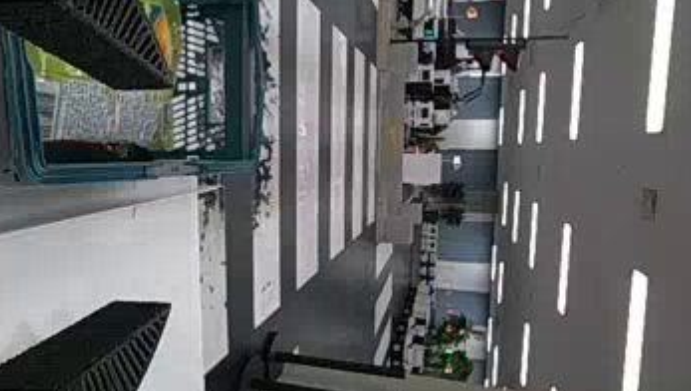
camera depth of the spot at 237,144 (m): 0.49
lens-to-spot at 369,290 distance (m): 6.43
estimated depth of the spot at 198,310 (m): 0.66
